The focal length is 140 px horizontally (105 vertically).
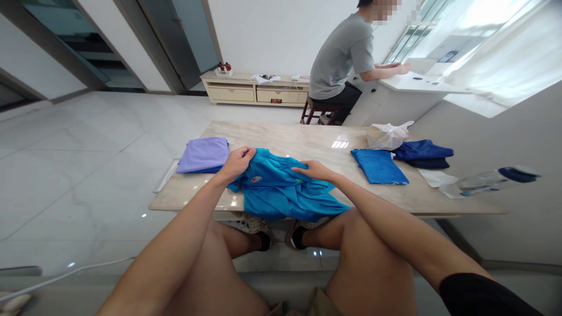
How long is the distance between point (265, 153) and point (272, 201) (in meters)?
0.233

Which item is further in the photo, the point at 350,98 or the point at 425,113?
the point at 350,98

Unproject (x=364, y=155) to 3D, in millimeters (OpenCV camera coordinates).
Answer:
(423, -22, 675)

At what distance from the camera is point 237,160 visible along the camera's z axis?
350 mm

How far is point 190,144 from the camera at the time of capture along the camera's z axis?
2.097 ft

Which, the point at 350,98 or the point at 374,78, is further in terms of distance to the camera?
the point at 350,98

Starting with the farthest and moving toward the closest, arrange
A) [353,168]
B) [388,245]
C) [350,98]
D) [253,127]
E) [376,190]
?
[350,98] > [253,127] > [353,168] > [376,190] > [388,245]

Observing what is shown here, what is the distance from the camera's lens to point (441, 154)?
0.652 metres

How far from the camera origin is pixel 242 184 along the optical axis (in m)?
0.518

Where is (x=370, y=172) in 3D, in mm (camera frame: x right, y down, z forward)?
(409, 81, 608)

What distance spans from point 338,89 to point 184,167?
1.249 metres

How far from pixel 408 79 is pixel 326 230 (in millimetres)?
1400

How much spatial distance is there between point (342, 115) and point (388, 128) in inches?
31.86

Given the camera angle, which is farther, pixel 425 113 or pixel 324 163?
pixel 425 113

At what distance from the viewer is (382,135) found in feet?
2.185

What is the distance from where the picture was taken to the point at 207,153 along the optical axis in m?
0.604

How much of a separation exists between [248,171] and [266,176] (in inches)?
2.73

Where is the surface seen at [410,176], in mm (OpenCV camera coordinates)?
(600, 108, 625)

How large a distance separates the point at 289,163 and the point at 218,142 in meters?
0.362

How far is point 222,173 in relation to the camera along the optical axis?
32.4 cm

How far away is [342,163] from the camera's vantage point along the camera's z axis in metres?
0.664

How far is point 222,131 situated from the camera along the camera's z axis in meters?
0.808

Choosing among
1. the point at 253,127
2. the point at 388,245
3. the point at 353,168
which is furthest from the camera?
the point at 253,127
